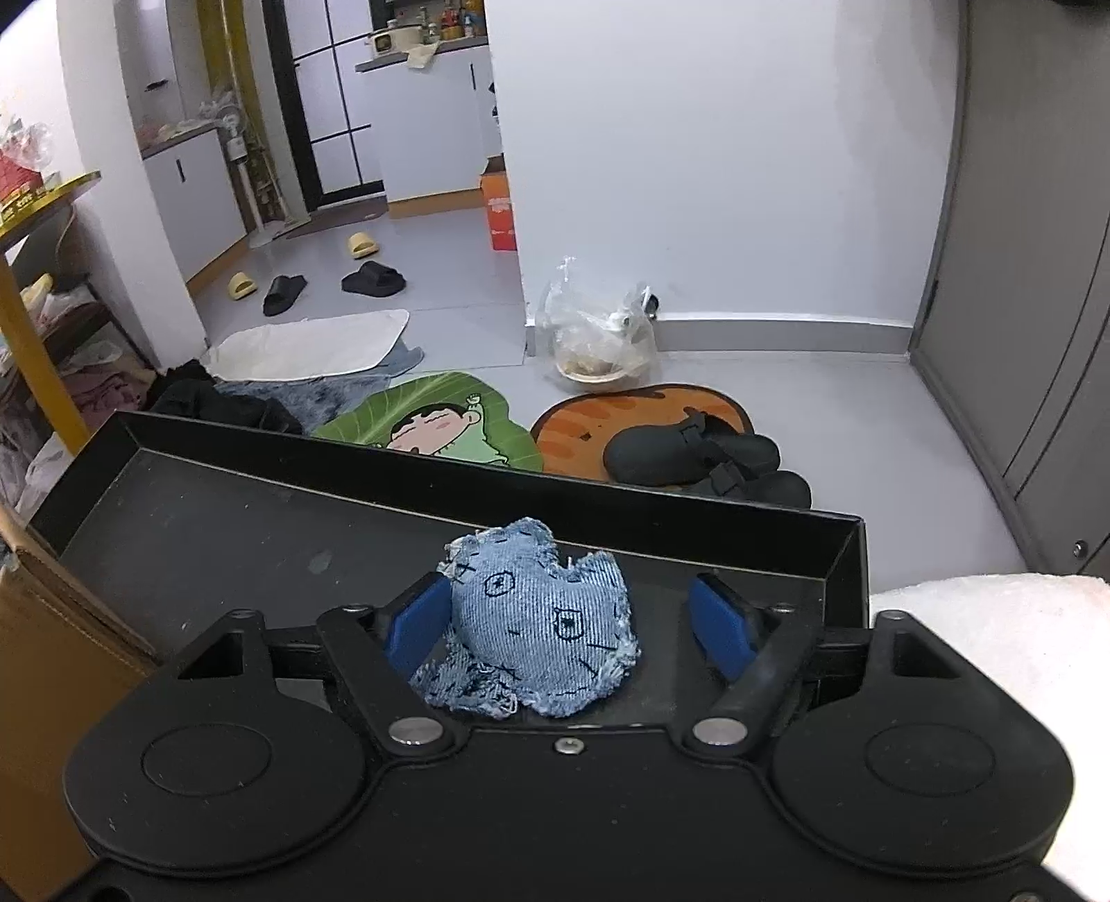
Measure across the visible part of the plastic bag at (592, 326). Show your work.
True size ≈ 24.1 cm
Edge pixels: (540, 308), (656, 350)
Apparent size = sqrt((656 - 540)^2 + (350 - 308)^2) = 123 px
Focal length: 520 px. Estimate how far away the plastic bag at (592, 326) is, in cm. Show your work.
Depth = focal length * true size / apparent size = 520 * 24.1 / 123 = 101.9 cm
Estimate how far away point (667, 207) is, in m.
0.896
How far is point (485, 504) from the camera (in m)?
0.188
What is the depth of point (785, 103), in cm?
71.9
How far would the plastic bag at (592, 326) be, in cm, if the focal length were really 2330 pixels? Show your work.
Depth = focal length * true size / apparent size = 2330 * 24.1 / 123 = 456.5 cm
